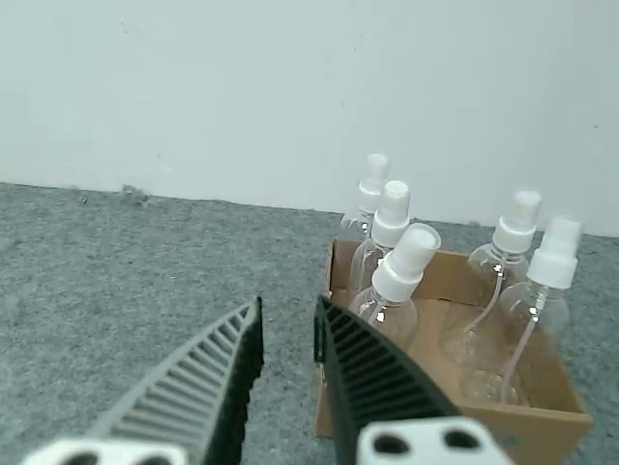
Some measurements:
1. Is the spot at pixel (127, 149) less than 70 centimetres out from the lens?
Yep
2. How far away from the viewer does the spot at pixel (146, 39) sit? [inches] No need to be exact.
16 inches
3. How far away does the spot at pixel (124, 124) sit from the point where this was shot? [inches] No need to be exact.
18 inches
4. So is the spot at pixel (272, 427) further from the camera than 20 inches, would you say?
Nope
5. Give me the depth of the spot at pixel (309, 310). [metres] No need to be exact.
0.36 metres
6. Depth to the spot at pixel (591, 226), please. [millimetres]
508 millimetres
